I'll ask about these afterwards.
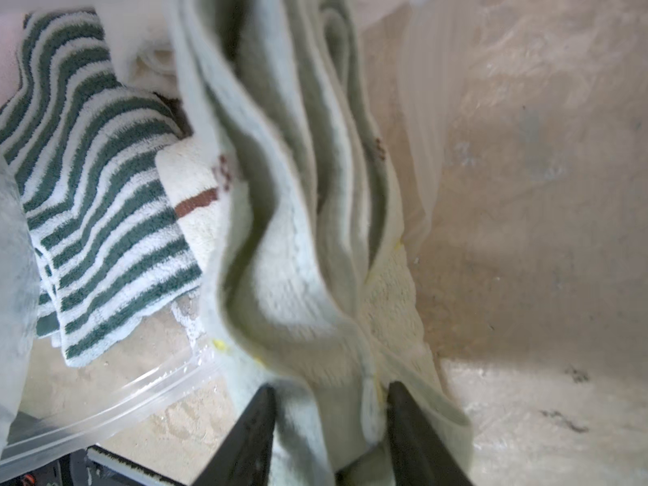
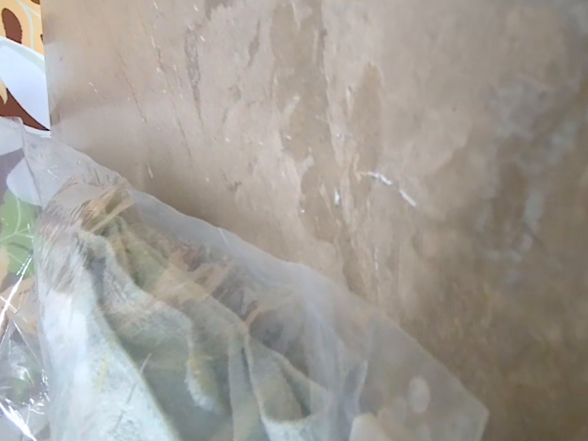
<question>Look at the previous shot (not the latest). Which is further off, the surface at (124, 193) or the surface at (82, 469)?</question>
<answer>The surface at (82, 469)</answer>
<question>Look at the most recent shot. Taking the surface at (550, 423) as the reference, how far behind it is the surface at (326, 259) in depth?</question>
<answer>About 54 mm</answer>
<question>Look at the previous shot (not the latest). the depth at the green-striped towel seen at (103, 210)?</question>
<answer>About 154 mm</answer>
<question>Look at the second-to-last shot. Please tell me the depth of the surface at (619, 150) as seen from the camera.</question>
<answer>About 101 mm</answer>
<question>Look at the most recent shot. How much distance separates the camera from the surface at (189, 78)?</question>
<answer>About 188 mm</answer>
